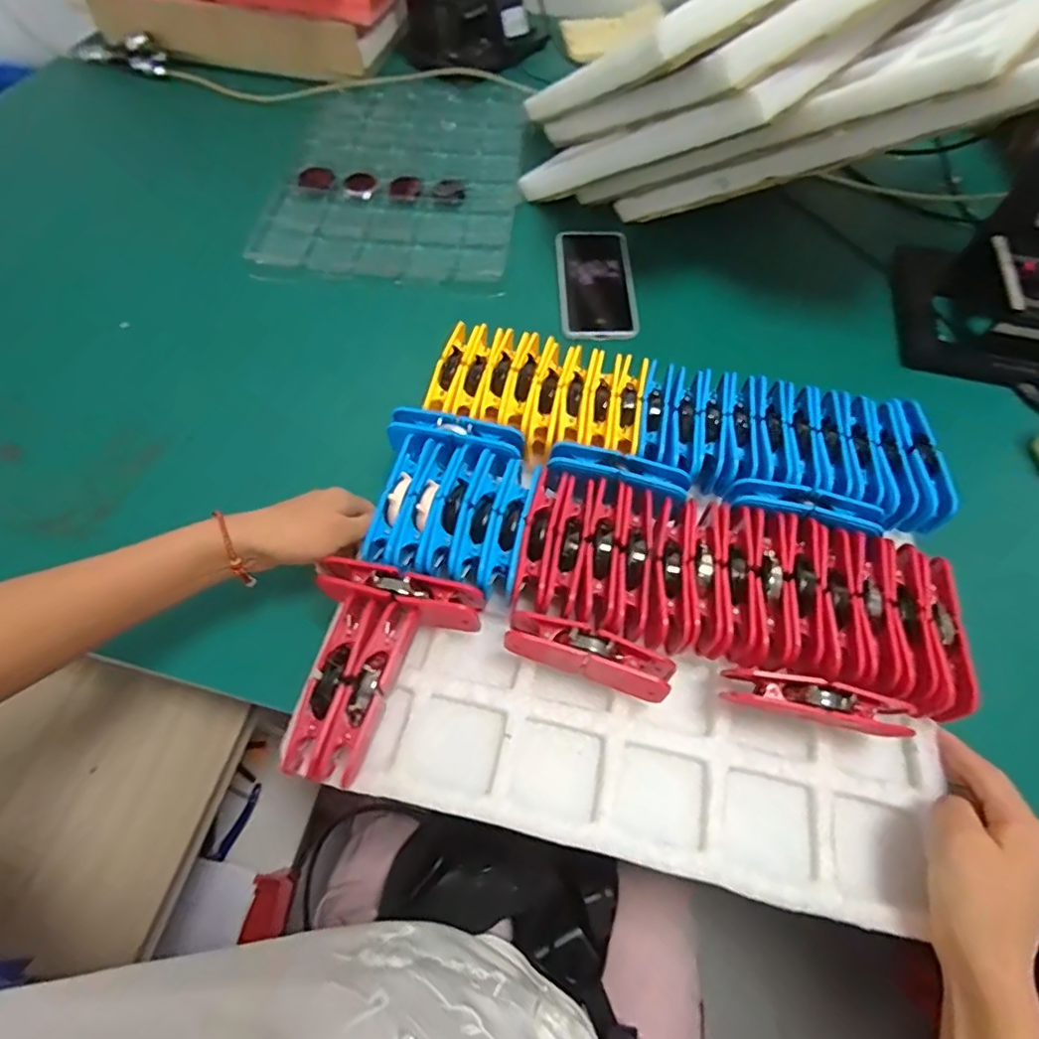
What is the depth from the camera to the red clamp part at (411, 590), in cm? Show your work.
Opposite edges: (316, 575), (481, 613)
True span parallel to the image plane ≈ 11.7 cm
Apparent span = √((481 − 316)² + (613 − 575)²) = 169 px
Focal length ≈ 560 px
Distance from the camera = focal length × true span ÷ apparent span = 560 × 11.7 ÷ 169 = 38.8 cm
